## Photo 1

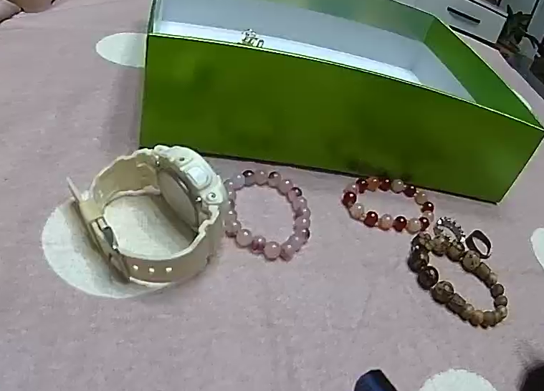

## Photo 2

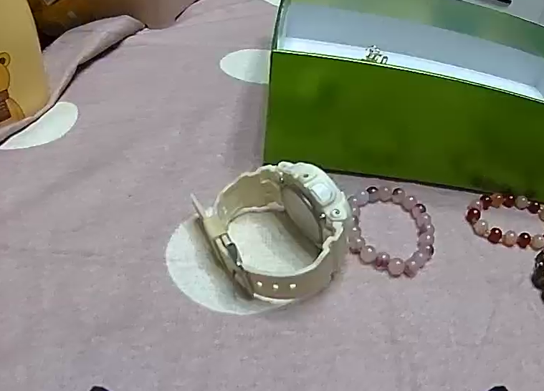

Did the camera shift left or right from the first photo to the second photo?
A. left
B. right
A
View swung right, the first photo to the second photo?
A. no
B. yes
A
